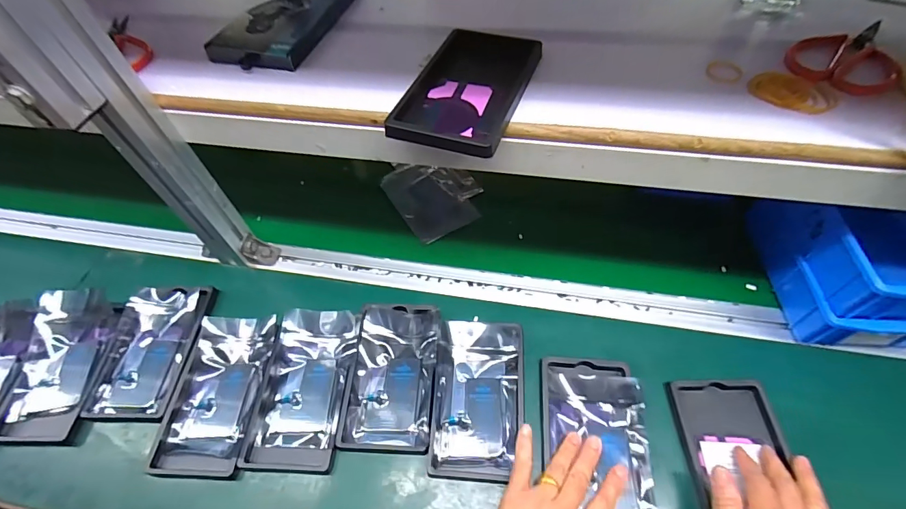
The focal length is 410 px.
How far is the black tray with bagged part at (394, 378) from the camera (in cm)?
45.2
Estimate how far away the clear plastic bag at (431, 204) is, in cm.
61.3
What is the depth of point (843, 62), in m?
0.364
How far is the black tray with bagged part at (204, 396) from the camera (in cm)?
44.8
